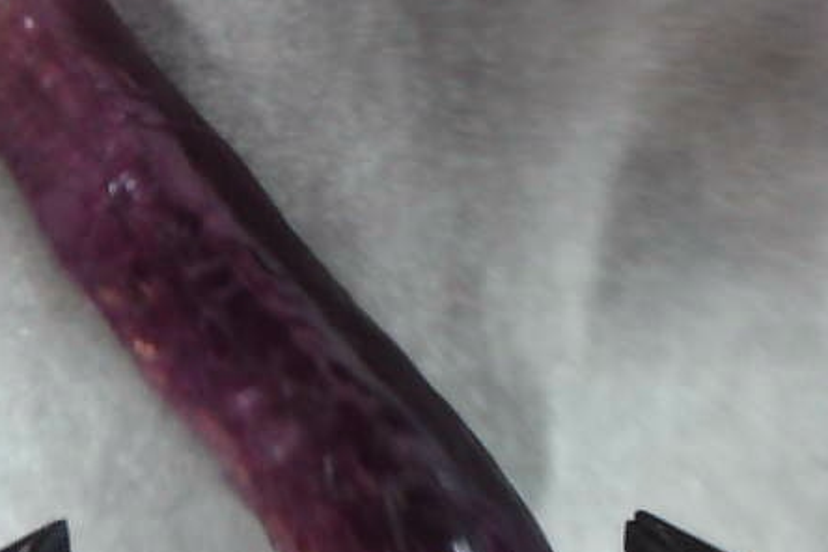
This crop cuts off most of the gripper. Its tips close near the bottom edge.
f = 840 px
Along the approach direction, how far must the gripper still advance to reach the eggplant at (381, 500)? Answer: Approx. 1.2 cm.
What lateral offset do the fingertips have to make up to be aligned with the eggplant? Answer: Right by 0.5 cm.
